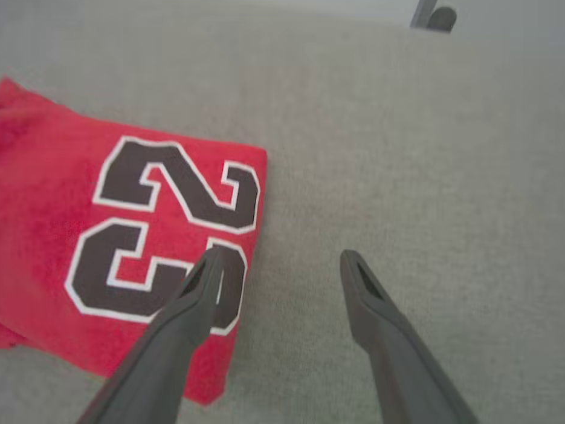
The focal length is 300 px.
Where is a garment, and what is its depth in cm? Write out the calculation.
Pixel: (61, 208)
Edge pixels: (44, 350), (80, 116)
Size in pixels = sqrt((80 - 44)^2 + (350 - 116)^2) = 237 px
Physical size: about 11.7 cm
Distance from the camera = focal length * physical size / size in pixels = 300 * 11.7 / 237 = 14.8 cm
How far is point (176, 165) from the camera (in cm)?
15.4
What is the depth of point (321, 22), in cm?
29.1
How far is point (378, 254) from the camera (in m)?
0.18
